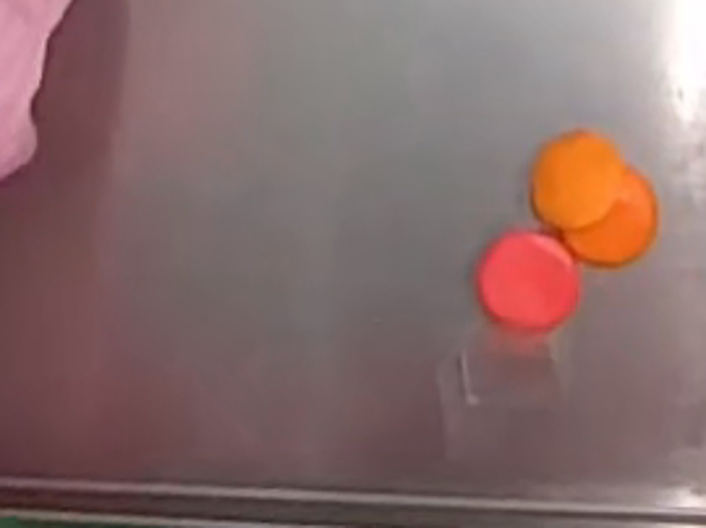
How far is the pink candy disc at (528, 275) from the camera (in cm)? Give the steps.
Opposite edges: (475, 281), (581, 281)
Real span ≈ 3.0 cm
Span in the image = 581 − 475 = 106 px
Focal length ≈ 1530 px
Distance = focal length × real span ÷ span in the image = 1530 × 3.0 ÷ 106 = 43.3 cm
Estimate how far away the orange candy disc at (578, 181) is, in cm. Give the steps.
Opposite edges: (578, 129), (578, 231)
Real span ≈ 2.9 cm
Span in the image = 231 − 129 = 102 px
Distance = focal length × real span ÷ span in the image = 1530 × 2.9 ÷ 102 = 43.5 cm
